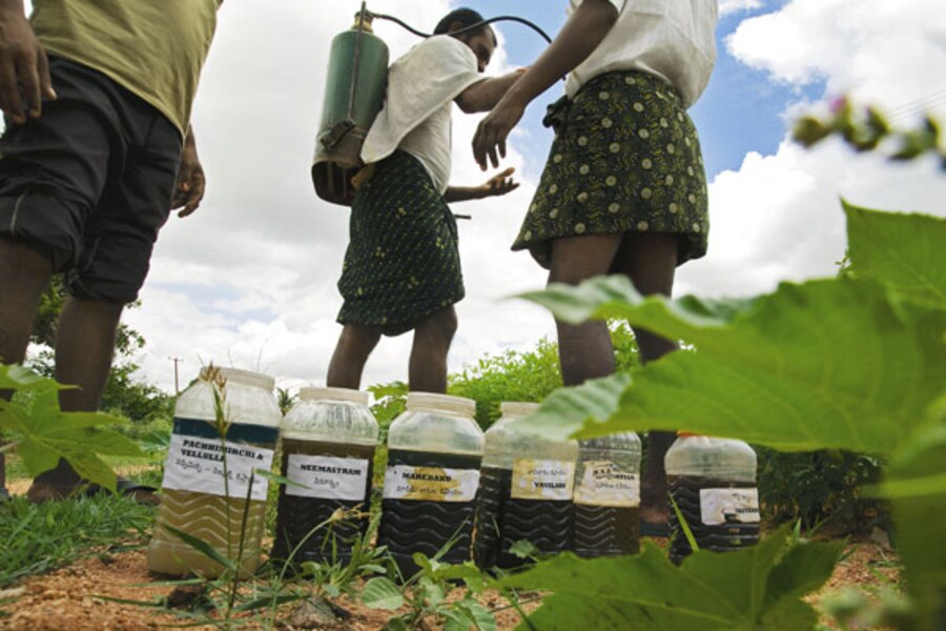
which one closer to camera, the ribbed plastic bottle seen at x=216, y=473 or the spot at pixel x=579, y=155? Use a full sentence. Comparing the ribbed plastic bottle seen at x=216, y=473 with the spot at pixel x=579, y=155, the nearer to the camera is the ribbed plastic bottle seen at x=216, y=473.
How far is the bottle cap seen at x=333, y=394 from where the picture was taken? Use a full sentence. From the lens, the bottle cap seen at x=333, y=394 is about 1.58 meters away.
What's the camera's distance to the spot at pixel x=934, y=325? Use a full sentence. The spot at pixel x=934, y=325 appears at a camera distance of 0.73 meters.
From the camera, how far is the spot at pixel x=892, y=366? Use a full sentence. The distance from the camera to the spot at pixel x=892, y=366 is 0.74 meters.
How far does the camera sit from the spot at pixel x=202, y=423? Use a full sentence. The spot at pixel x=202, y=423 lies at roughly 1.45 meters from the camera.
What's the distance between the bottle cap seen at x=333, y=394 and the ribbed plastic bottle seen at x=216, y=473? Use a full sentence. The vector from the bottle cap seen at x=333, y=394 to the ribbed plastic bottle seen at x=216, y=473 has a length of 0.22 meters.
